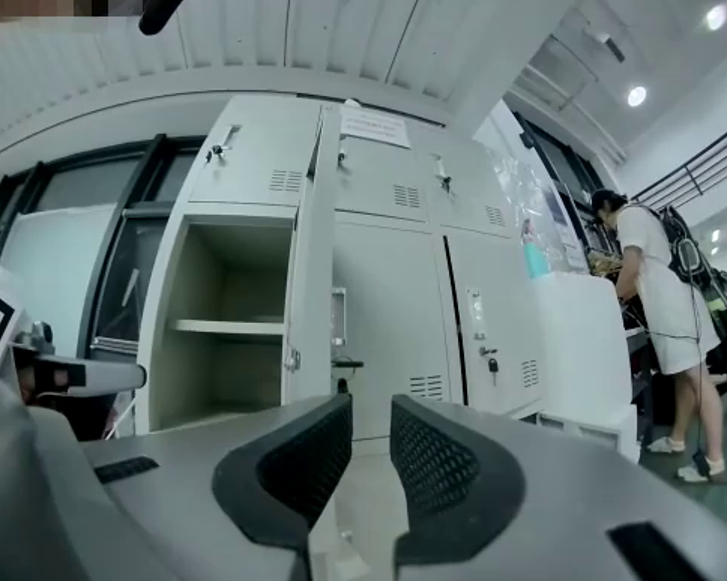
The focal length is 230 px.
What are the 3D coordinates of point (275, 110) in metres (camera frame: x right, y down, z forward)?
(-0.265, -0.526, 0.539)

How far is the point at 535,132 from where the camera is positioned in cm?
309.5

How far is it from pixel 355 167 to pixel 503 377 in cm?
60.1

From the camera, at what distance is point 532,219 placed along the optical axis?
696mm

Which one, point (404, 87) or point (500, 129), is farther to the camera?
point (500, 129)

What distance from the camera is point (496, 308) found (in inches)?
19.05

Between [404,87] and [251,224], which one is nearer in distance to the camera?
[251,224]

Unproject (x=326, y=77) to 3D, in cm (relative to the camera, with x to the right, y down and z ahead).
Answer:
(-27.3, -146.4, 120.4)

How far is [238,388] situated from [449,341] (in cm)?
65.7

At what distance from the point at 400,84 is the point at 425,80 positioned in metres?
0.194

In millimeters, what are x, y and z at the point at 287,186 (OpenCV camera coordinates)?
(-170, -229, 466)

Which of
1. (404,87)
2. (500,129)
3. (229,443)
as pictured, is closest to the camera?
(229,443)

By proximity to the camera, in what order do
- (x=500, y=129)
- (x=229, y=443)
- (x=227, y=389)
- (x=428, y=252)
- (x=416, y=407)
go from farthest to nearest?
(x=500, y=129) > (x=227, y=389) > (x=428, y=252) > (x=416, y=407) > (x=229, y=443)

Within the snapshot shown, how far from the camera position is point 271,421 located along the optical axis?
7.8 centimetres

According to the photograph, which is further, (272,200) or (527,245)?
(527,245)

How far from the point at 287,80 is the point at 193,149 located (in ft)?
2.917

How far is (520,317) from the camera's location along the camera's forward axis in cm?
49.8

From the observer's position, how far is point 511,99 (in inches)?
105.38

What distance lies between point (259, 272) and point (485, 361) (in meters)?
0.743

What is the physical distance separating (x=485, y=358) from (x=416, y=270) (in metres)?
0.233

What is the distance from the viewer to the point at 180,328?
0.385 metres

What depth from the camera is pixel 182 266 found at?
0.412 meters

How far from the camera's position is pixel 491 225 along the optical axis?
578 millimetres
